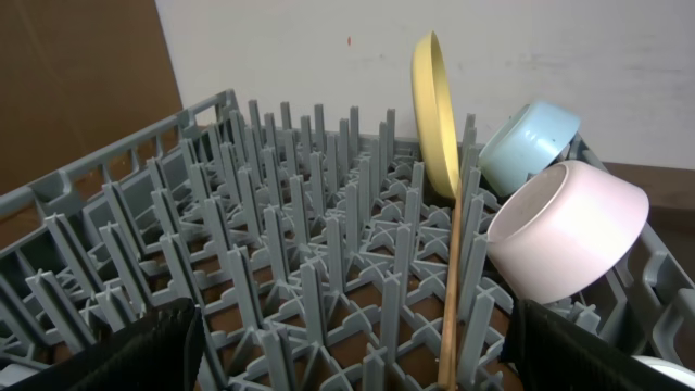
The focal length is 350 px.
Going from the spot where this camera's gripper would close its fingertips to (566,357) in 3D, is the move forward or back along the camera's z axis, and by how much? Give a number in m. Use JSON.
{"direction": "back", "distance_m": 0.024}

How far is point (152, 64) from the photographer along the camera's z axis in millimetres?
607

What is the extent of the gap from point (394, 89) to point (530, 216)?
38.2cm

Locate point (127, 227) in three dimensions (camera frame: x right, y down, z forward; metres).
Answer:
(-0.212, 0.030, 0.333)

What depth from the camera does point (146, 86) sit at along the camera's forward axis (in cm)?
60.1

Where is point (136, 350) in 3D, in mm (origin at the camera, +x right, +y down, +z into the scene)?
(-42, 30, 69)

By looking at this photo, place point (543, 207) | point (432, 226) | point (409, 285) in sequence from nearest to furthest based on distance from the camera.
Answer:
1. point (543, 207)
2. point (409, 285)
3. point (432, 226)

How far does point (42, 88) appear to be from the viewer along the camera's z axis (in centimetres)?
45.2

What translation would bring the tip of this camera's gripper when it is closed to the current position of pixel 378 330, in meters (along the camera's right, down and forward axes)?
(0.023, 0.071, 0.179)

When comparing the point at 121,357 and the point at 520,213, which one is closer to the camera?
the point at 121,357

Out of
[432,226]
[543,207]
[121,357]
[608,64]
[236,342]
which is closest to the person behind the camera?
[121,357]

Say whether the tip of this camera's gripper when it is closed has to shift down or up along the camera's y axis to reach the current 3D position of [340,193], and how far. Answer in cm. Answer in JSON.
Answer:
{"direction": "up", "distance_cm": 3.6}

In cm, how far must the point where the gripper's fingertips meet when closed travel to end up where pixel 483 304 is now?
13.1

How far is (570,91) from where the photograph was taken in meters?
0.517

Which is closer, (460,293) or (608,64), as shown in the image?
(460,293)

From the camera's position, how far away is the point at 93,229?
350mm

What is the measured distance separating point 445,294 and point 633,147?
451 mm

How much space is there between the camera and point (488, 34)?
0.507m

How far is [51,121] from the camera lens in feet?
1.529

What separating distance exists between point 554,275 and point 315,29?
0.494m

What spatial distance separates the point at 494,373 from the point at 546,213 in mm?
117

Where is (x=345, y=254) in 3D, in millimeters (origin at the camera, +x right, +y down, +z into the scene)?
(-4, 57, 344)

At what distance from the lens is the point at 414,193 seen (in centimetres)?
29.5

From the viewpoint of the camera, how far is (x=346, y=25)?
546 millimetres

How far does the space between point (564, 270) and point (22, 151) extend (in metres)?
0.600

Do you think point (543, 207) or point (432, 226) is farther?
point (432, 226)

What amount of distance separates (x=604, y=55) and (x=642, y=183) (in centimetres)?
18.5
